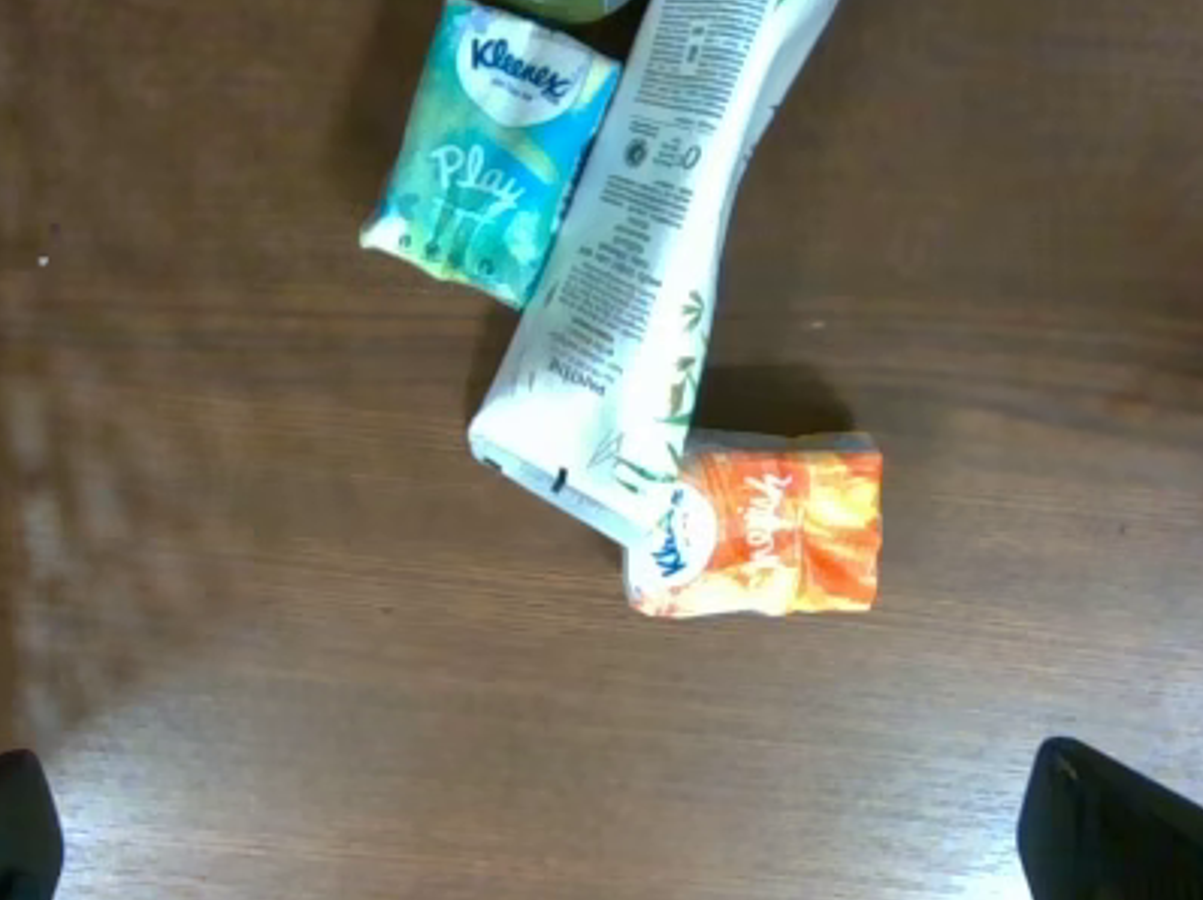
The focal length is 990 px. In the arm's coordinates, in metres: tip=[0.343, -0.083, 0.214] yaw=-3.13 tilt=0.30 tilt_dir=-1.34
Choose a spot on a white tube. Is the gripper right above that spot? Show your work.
White tube: pixel (581, 421)
Going straight down, the gripper lands at: (589, 469)
Offset right in the image ≈ -0.003 m
Offset up in the image ≈ 0.014 m
Image right, in the arm's axes = (cos(yaw), sin(yaw)) = (cos(-3.13), sin(-3.13)) = (-1.000, -0.012)
Image up, in the arm's axes = (-sin(yaw), cos(yaw)) = (0.012, -1.000)
Move = offset right × image right + offset up × image up = -0.003 × (-1.000, -0.012) + 0.014 × (0.012, -1.000) = (0.003, -0.014) m
Target = tip + move = (0.343, -0.083) + (0.003, -0.014) = (0.346, -0.097) m
Distance to move = √(0.003² + (-0.014)²) = 0.014 m
Lined up (within 0.02 m)? 0.014 < 0.02, so yes
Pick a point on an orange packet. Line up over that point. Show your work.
Orange packet: pixel (763, 545)
Going straight down, the gripper lands at: (589, 469)
Offset right in the image ≈ 0.052 m
Offset up in the image ≈ -0.024 m
Image right, in the arm's axes = (cos(yaw), sin(yaw)) = (cos(-3.13), sin(-3.13)) = (-1.000, -0.012)
Image up, in the arm's axes = (-sin(yaw), cos(yaw)) = (0.012, -1.000)
Move = offset right × image right + offset up × image up = 0.052 × (-1.000, -0.012) + (-0.024) × (0.012, -1.000) = (-0.052, 0.023) m
Target = tip + move = (0.343, -0.083) + (-0.052, 0.023) = (0.291, -0.060) m
Distance to move = √((-0.052)² + 0.023²) = 0.057 m
Lined up already (within 0.02 m)? 0.057 ≥ 0.02, so no
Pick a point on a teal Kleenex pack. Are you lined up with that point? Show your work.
Teal Kleenex pack: pixel (515, 92)
Going straight down, the gripper lands at: (589, 469)
Offset right in the image ≈ -0.023 m
Offset up in the image ≈ 0.104 m
Image right, in the arm's axes = (cos(yaw), sin(yaw)) = (cos(-3.13), sin(-3.13)) = (-1.000, -0.012)
Image up, in the arm's axes = (-sin(yaw), cos(yaw)) = (0.012, -1.000)
Move = offset right × image right + offset up × image up = -0.023 × (-1.000, -0.012) + 0.104 × (0.012, -1.000) = (0.024, -0.104) m
Target = tip + move = (0.343, -0.083) + (0.024, -0.104) = (0.367, -0.187) m
Distance to move = √(0.024² + (-0.104)²) = 0.107 m
Lined up (within 0.02 m)? 0.107 ≥ 0.02, so no
